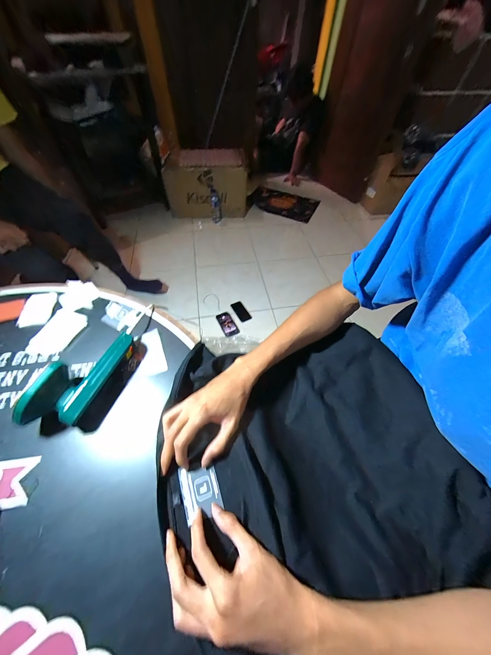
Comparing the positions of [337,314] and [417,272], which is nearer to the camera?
[417,272]

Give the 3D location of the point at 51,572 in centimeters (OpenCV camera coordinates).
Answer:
(-23.6, 29.8, 27.3)

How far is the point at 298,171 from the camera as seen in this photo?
83.56 inches

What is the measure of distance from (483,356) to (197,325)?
1.049m

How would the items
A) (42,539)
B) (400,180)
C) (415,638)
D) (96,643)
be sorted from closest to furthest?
1. (415,638)
2. (96,643)
3. (42,539)
4. (400,180)

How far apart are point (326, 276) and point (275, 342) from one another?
1197 millimetres

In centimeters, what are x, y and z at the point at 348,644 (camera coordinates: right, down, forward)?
(9.7, 29.8, 21.1)

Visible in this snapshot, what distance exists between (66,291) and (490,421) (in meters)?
0.754

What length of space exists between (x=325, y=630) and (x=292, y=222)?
193.4cm

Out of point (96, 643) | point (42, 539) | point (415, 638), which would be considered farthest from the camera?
point (42, 539)

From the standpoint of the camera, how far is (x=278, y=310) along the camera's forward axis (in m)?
1.225

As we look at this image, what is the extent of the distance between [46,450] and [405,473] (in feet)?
1.752

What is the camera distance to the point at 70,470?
0.333 meters

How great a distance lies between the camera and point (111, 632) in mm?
247

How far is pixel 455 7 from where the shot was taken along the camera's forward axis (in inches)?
55.33

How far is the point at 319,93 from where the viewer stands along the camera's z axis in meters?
1.894

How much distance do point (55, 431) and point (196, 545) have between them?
11.14 inches

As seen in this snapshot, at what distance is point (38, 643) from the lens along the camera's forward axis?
9.54 inches

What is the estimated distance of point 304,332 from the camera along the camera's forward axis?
1.322ft

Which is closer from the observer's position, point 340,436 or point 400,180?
point 340,436

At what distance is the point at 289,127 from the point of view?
1.900 meters

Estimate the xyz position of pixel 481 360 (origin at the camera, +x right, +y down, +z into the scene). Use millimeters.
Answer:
(247, 34, 235)

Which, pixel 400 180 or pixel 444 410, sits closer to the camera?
pixel 444 410
